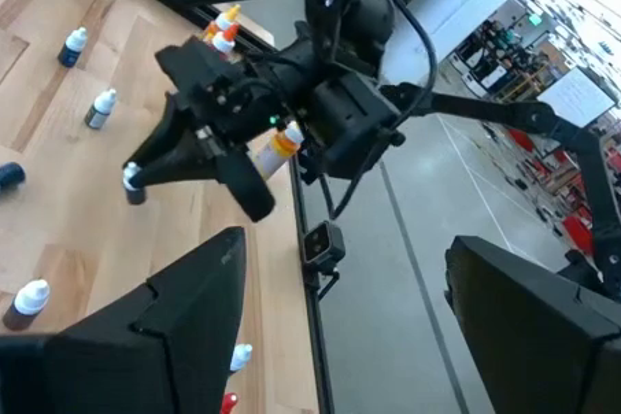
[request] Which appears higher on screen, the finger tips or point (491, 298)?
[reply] The finger tips are higher in the photo.
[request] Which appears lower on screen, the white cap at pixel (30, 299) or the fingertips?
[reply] In the 2D image, the white cap at pixel (30, 299) appears lower than the fingertips.
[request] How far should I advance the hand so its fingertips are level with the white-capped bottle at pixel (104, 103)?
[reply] About 33.5 centimeters along the axis.
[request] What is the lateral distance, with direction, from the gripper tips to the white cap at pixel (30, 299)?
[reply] Roughly 18.8 centimeters to the left.
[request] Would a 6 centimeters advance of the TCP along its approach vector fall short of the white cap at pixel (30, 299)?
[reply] yep
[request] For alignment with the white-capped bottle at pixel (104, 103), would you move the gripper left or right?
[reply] Left, no doubt.
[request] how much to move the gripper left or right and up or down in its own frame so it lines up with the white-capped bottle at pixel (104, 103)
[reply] You'd move 21.4 centimeters to the left and 3.0 centimeters down.
